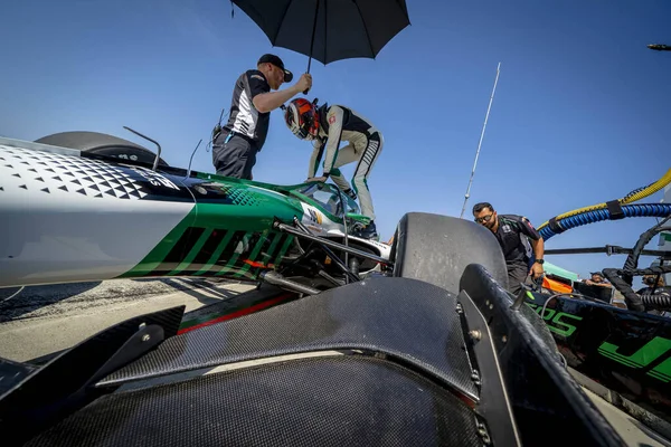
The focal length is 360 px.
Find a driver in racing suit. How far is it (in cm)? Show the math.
Pixel: (334, 157)
Edge pixels: (303, 98), (378, 236)
Apparent span = sqrt((378 - 303)^2 + (236 - 98)^2) = 157 px
Physical span: about 138.5 cm
Depth = focal length * physical span / apparent span = 360 * 138.5 / 157 = 317.6 cm
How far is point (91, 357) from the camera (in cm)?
70.5
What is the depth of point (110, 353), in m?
0.721
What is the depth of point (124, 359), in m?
0.732
